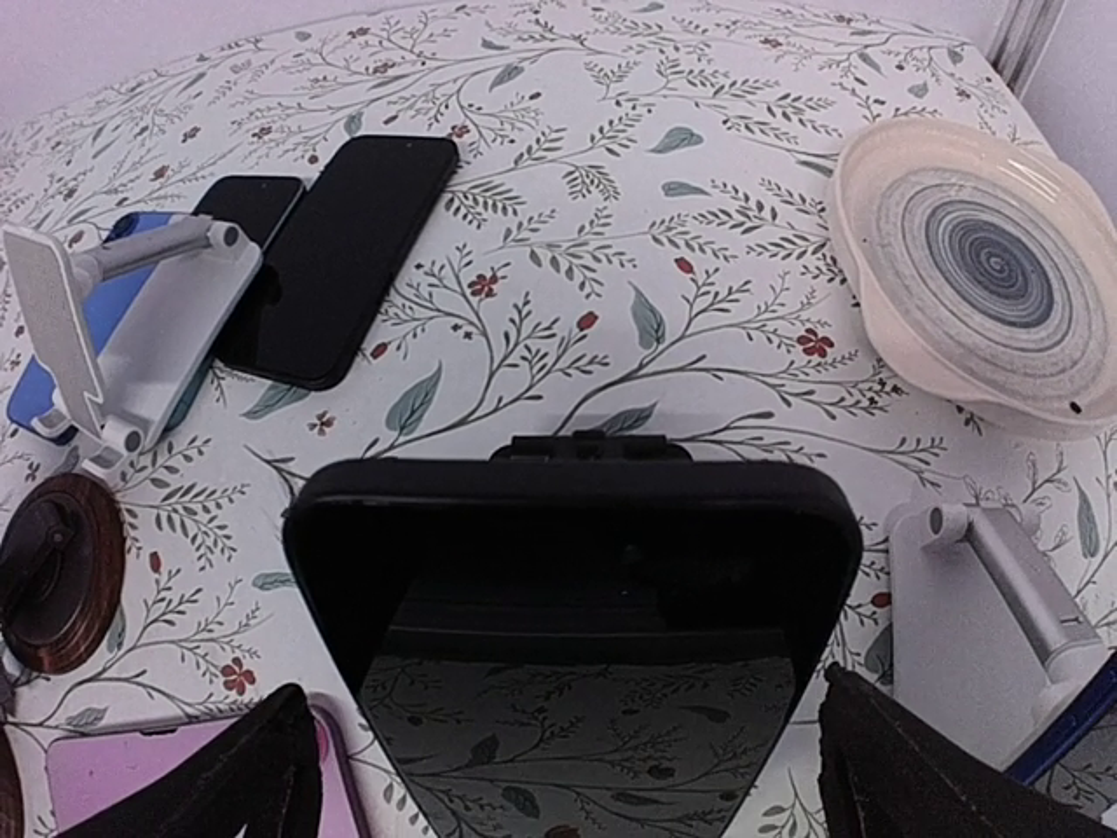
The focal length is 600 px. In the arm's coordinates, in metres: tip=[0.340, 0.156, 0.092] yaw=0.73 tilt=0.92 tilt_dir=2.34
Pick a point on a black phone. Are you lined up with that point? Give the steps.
Black phone: at (335, 261)
Where the gripper would land, going straight down: (569, 720)
Offset right in the picture ≈ -0.103 m
Offset up in the picture ≈ 0.180 m
Picture right, in the arm's axes = (cos(yaw), sin(yaw)) = (cos(0.73), sin(0.73)) = (0.745, 0.667)
Picture up, in the arm's axes = (-sin(yaw), cos(yaw)) = (-0.667, 0.745)
Move = offset right × picture right + offset up × picture up = -0.103 × (0.745, 0.667) + 0.180 × (-0.667, 0.745) = (-0.197, 0.065) m
Target = tip + move = (0.340, 0.156) + (-0.197, 0.065) = (0.143, 0.221) m
Distance to move = √((-0.197)² + 0.065²) = 0.207 m
Lined up (within 0.02 m)? 0.207 ≥ 0.02, so no
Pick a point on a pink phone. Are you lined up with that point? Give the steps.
Pink phone: at (117, 772)
Where the gripper would land, going straight down: (569, 720)
Offset right in the picture ≈ -0.174 m
Offset up in the picture ≈ -0.043 m
Picture right, in the arm's axes = (cos(yaw), sin(yaw)) = (cos(0.73), sin(0.73)) = (0.745, 0.667)
Picture up, in the arm's axes = (-sin(yaw), cos(yaw)) = (-0.667, 0.745)
Move = offset right × picture right + offset up × picture up = -0.174 × (0.745, 0.667) + (-0.043) × (-0.667, 0.745) = (-0.101, -0.148) m
Target = tip + move = (0.340, 0.156) + (-0.101, -0.148) = (0.239, 0.008) m
Distance to move = √((-0.101)² + (-0.148)²) = 0.179 m
Lined up (within 0.02 m)? 0.179 ≥ 0.02, so no
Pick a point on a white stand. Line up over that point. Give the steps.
White stand: at (123, 393)
Where the gripper would land, going straight down: (569, 720)
Offset right in the picture ≈ -0.197 m
Offset up in the picture ≈ 0.113 m
Picture right, in the arm's axes = (cos(yaw), sin(yaw)) = (cos(0.73), sin(0.73)) = (0.745, 0.667)
Picture up, in the arm's axes = (-sin(yaw), cos(yaw)) = (-0.667, 0.745)
Move = offset right × picture right + offset up × picture up = -0.197 × (0.745, 0.667) + 0.113 × (-0.667, 0.745) = (-0.222, -0.047) m
Target = tip + move = (0.340, 0.156) + (-0.222, -0.047) = (0.118, 0.109) m
Distance to move = √((-0.222)² + (-0.047)²) = 0.227 m
Lined up before the move (within 0.02 m)? 0.227 ≥ 0.02, so no
